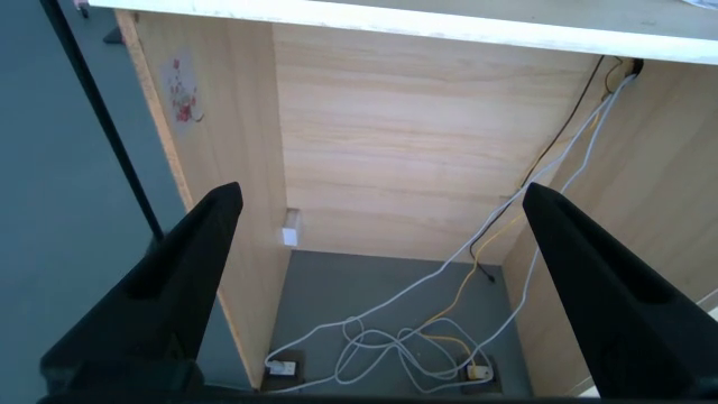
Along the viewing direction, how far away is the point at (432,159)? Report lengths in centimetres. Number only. 103.1
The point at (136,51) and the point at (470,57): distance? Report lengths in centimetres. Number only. 71.3
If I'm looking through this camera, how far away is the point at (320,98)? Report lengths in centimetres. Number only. 90.2
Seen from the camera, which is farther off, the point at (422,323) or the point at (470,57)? point at (422,323)
